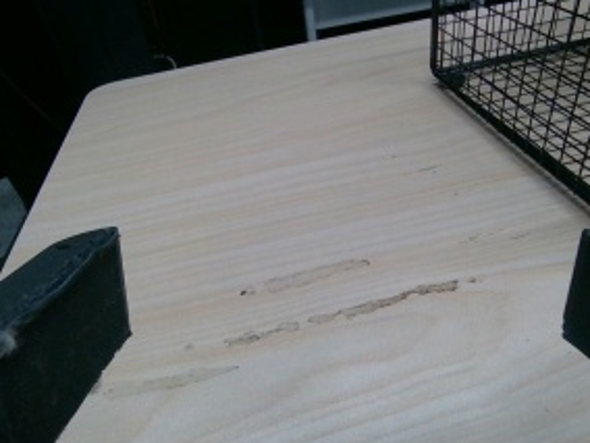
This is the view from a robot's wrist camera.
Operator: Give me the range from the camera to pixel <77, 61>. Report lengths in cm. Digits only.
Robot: 130.1
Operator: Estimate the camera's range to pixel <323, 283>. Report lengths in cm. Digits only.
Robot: 19.3
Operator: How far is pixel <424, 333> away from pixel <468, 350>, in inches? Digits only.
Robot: 0.6
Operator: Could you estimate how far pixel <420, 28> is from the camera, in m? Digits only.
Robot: 0.437
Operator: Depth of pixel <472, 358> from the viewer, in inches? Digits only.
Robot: 6.1
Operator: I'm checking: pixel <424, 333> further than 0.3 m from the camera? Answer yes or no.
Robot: No.
